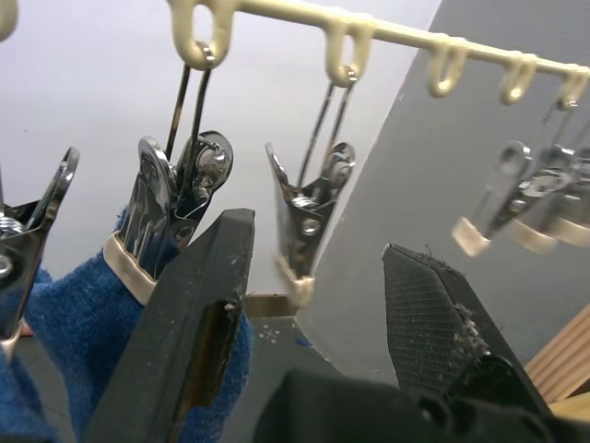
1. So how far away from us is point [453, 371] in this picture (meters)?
About 0.067 meters.
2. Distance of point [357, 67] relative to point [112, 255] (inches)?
About 4.6 inches.
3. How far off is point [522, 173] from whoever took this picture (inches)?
About 7.4 inches.
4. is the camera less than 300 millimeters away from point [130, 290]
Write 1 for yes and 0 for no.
1
